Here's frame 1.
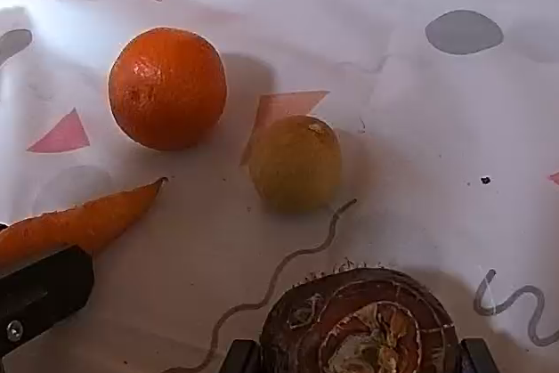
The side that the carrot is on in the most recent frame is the left.
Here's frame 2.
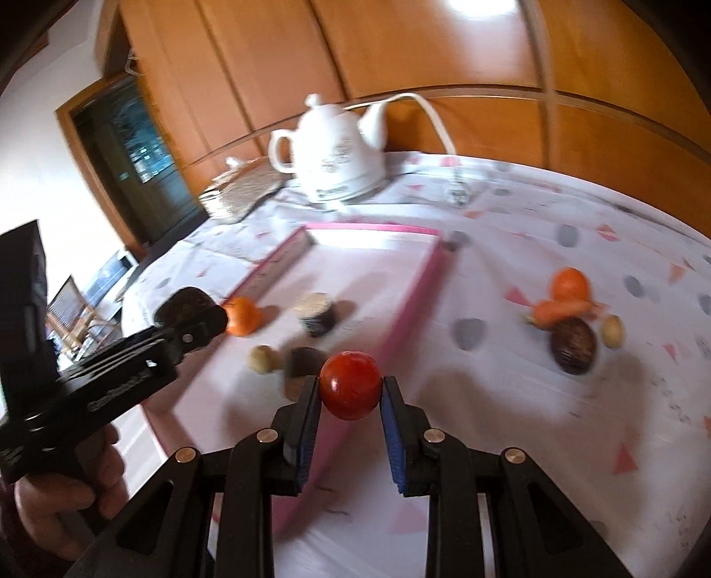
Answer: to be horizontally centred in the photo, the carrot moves left.
